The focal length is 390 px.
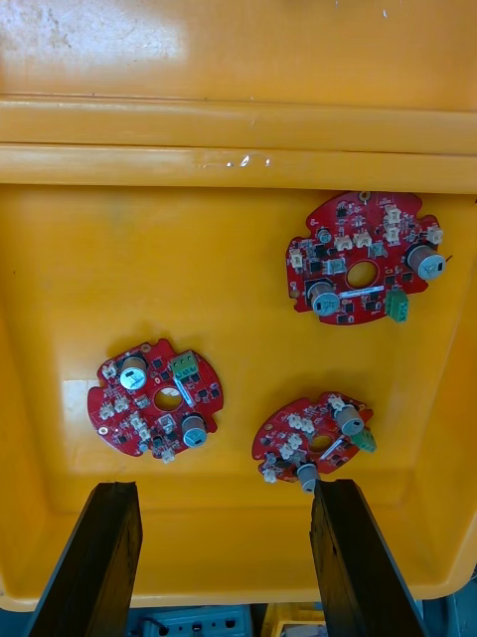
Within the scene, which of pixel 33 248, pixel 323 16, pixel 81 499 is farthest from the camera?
pixel 81 499

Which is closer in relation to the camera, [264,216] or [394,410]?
[264,216]

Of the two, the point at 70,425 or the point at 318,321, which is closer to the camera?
the point at 318,321

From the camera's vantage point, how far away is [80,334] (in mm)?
256

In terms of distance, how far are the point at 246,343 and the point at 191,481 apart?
13.3 centimetres

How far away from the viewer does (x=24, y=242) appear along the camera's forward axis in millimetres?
229

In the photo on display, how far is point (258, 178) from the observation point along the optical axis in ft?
0.519

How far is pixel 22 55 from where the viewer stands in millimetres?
191

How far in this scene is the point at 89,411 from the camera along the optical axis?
0.860 ft

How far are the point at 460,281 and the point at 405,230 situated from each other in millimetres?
62

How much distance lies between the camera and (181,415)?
0.911 feet

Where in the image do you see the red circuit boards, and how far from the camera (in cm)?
(363, 261), 23.3 cm

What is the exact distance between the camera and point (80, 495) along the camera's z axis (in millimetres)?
316

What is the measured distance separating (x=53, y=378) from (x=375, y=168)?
237 millimetres

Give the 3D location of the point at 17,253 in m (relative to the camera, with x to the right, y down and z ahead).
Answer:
(-0.126, -0.033, 0.231)

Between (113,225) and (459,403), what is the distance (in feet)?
0.840

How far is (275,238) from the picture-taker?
0.233 meters

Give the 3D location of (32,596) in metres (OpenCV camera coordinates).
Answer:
(-0.138, 0.202, 0.271)
